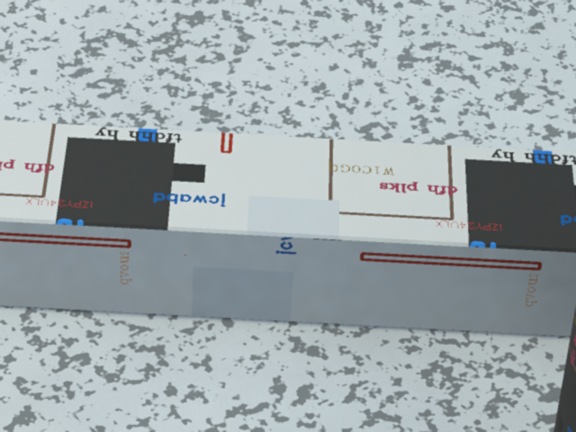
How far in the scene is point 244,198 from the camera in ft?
2.37

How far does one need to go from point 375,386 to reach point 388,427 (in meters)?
0.02

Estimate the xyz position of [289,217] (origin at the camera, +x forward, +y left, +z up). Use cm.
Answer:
(71.6, 0.0, 0.0)

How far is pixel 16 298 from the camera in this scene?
729 millimetres

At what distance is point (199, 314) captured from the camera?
0.73m

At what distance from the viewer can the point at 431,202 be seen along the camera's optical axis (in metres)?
0.72

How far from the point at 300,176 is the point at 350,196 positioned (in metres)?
0.02

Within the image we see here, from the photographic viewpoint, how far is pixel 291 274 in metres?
0.72

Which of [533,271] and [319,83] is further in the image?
[319,83]

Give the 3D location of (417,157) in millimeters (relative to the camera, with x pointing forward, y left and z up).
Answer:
(739, -38, 17)

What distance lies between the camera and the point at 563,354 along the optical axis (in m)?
0.73

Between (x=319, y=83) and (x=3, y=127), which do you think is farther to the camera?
(x=319, y=83)

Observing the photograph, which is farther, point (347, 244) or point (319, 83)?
point (319, 83)

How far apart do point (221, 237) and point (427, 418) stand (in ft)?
0.26

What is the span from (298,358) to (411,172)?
0.07 meters

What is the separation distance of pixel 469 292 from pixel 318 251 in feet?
0.15

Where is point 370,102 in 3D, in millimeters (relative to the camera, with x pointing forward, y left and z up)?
(813, -27, 37)

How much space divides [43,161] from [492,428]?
0.498 ft

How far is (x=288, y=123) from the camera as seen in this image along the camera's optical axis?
0.80 m

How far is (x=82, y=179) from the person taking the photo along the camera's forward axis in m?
0.72

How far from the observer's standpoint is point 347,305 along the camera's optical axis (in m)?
0.73
